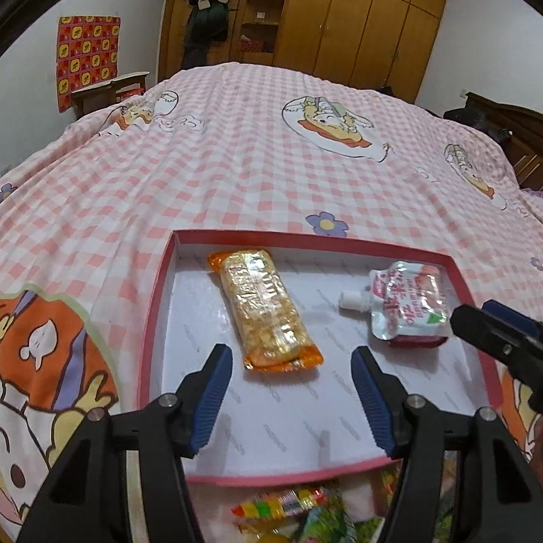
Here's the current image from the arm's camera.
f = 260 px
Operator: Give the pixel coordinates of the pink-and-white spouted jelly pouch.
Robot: x=409, y=305
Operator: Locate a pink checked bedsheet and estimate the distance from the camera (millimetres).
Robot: x=258, y=173, 328 mm
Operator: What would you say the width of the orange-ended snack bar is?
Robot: 43 mm.
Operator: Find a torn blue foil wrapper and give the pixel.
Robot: Torn blue foil wrapper not found.
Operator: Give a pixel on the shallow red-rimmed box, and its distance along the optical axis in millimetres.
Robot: x=156, y=299, 155 mm
